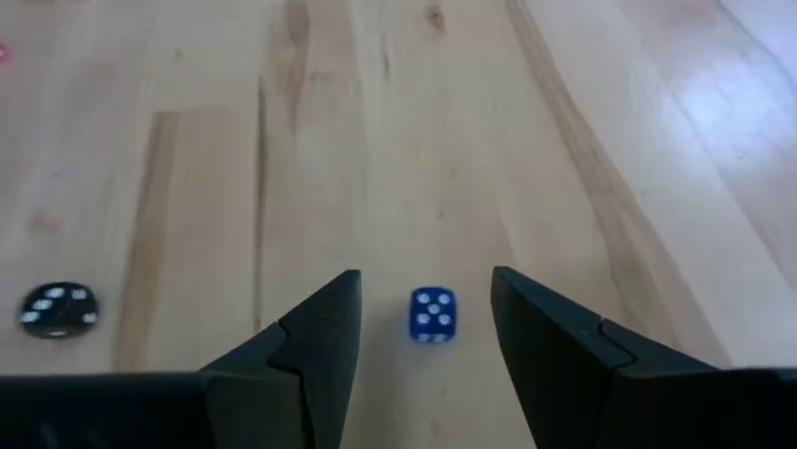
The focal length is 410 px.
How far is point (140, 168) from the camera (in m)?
0.154
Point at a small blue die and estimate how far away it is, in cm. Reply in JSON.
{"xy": [432, 313], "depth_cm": 11.5}
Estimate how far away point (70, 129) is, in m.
0.163
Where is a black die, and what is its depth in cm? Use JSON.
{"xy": [56, 309], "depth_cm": 11.7}
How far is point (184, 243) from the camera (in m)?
0.140
